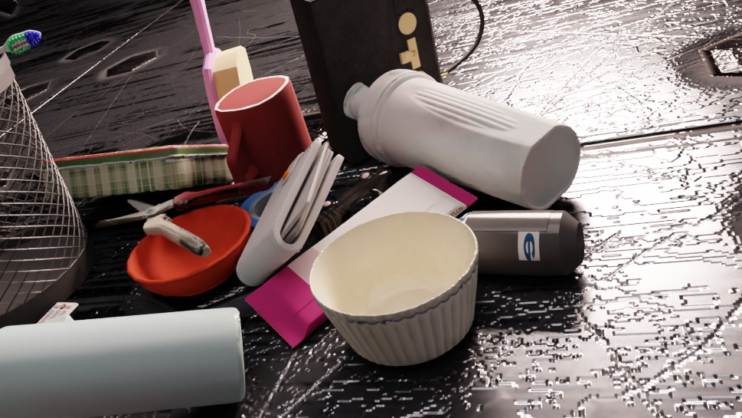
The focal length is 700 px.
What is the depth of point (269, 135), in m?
0.725
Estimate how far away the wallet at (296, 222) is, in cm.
58.9
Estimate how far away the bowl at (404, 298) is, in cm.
48.3
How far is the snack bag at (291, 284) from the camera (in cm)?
57.1
